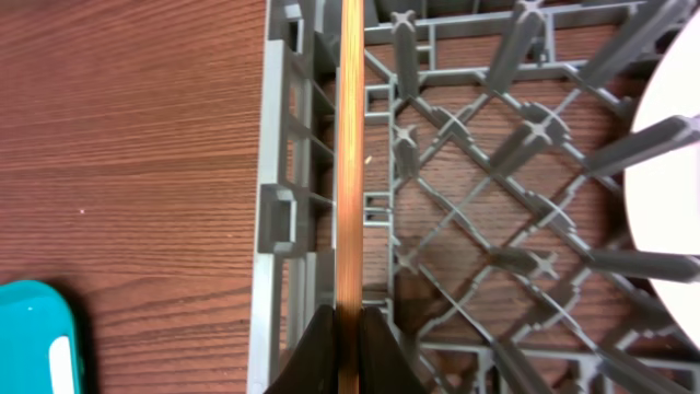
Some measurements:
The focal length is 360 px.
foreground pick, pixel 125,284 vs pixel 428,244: pixel 428,244
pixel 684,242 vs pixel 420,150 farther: pixel 420,150
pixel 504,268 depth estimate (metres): 0.196
